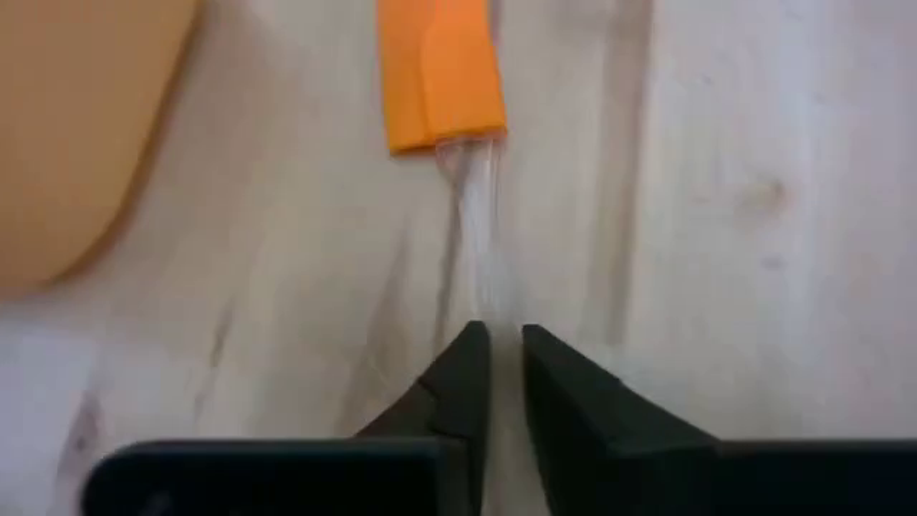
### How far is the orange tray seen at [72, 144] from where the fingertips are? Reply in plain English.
The orange tray seen at [72, 144] is located 104 millimetres from the end effector's fingertips.

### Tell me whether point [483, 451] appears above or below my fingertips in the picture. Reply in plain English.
Point [483, 451] appears below the fingertips in the picture.

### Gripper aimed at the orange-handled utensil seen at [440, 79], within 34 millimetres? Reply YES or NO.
NO.

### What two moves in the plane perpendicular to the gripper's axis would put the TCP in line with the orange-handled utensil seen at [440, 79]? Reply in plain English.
The sideways and vertical offset from the gripper's axis to the orange-handled utensil seen at [440, 79] is 16 millimetres to the left and 58 millimetres up.

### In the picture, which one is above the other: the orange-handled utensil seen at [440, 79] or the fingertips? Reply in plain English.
The orange-handled utensil seen at [440, 79] appears above the fingertips in the picture.

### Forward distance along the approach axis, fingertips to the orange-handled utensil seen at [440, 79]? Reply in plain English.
The approach-axis offset between the TCP and the orange-handled utensil seen at [440, 79] is 30 millimetres.

